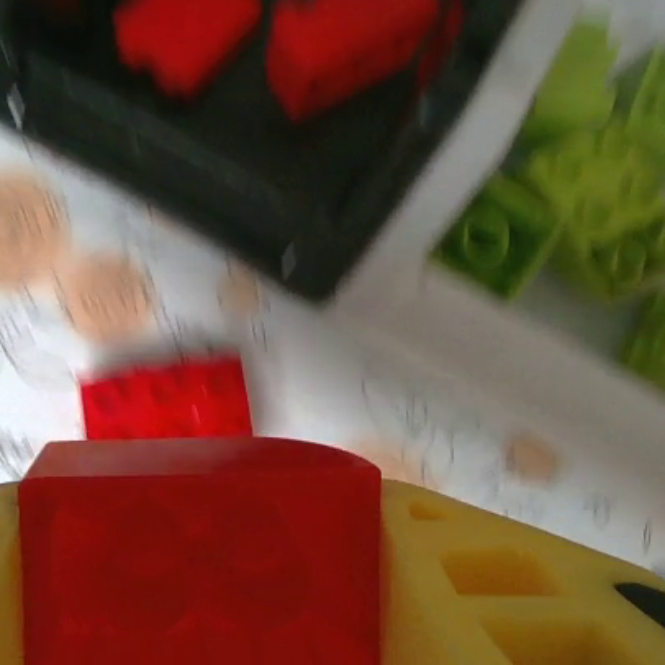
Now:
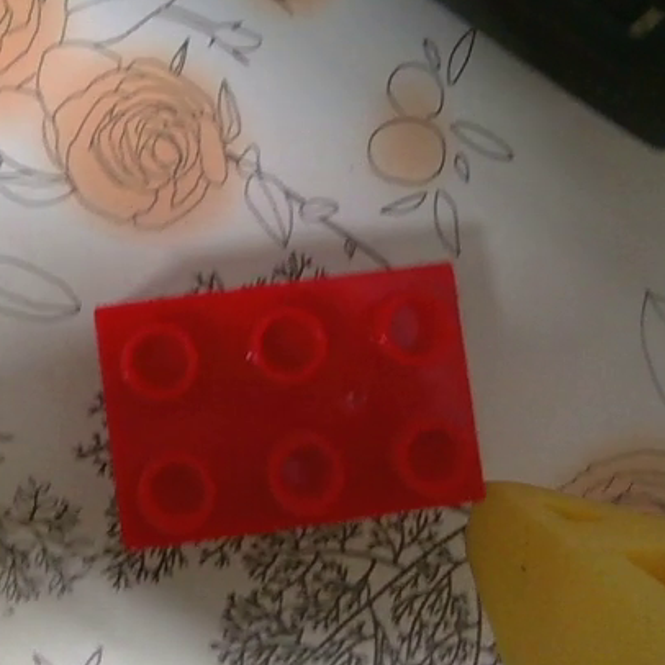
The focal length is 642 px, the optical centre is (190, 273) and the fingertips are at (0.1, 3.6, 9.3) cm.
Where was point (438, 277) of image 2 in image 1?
[234, 364]
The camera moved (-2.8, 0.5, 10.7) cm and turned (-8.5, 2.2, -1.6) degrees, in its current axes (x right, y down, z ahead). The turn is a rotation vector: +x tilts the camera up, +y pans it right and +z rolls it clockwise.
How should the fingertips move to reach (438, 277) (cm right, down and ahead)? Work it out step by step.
Match in image 1: (234, 364)
Lens distortion: small
With the camera's turn undone = (234, 364) rotated by (8.5, -2.2, 1.6) degrees = (208, 269)
Disparity in x = 208 - 438 = -230 px
Pixels from centre = 208 - 190 = 18 px
Depth = (focal length · move right - pixels from centre · move ahead) / disparity = (642 · (-2.8) - 18 · 10.7) / (-230) = (-1797.6 - 192.6) / (-230) = -1990.2 / (-230) = 8.7 cm
Right of the camera = (x - centre x) · depth / focal length = (438 - 190) · 8.7 / 642 = 3.4 cm
Down from the camera = (y - centre y) · depth / focal length = (277 - 273) · 8.7 / 642 = 0.1 cm
From the fingertips = (right, down, depth) - fingertips = (3.4, 0.1, 8.7) - (0.1, 3.6, 9.3) = (3.3, -3.5, -0.6) cm
Between the fingers? no
